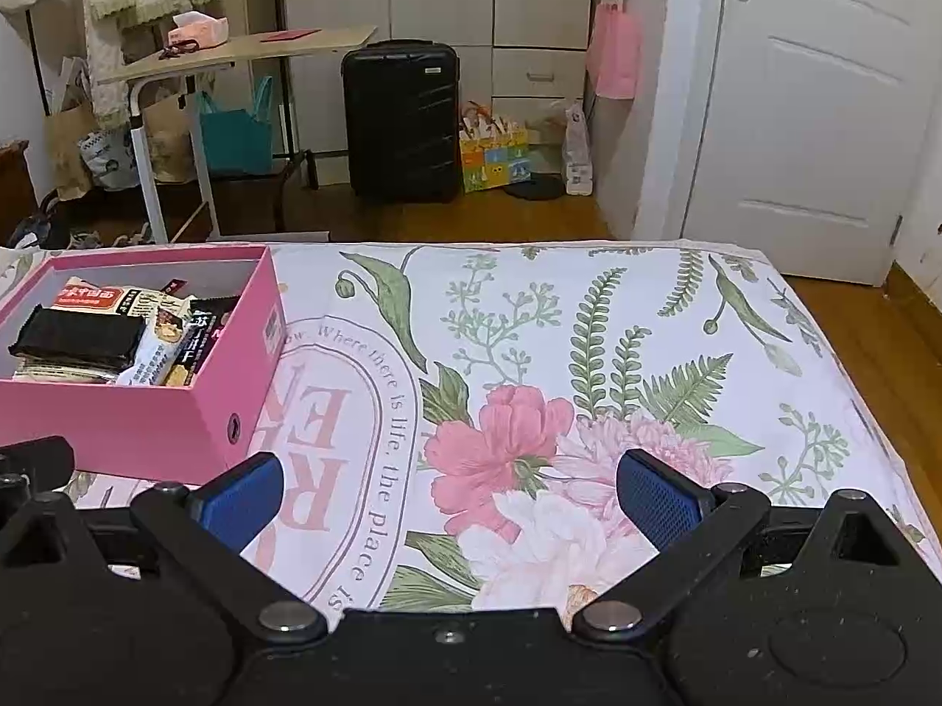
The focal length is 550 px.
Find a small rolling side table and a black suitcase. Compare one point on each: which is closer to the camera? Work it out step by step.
Small rolling side table: at (236, 52), depth: about 98.1 cm
Black suitcase: at (401, 118), depth: about 165.5 cm
Comparison: 98.1 < 165.5
Closer to the camera: small rolling side table
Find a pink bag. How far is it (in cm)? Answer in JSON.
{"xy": [615, 52], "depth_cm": 136.9}
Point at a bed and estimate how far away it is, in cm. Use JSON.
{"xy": [604, 339], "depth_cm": 54.9}
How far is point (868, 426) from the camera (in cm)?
45.1
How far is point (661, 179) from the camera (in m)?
1.40
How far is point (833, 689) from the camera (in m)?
0.04
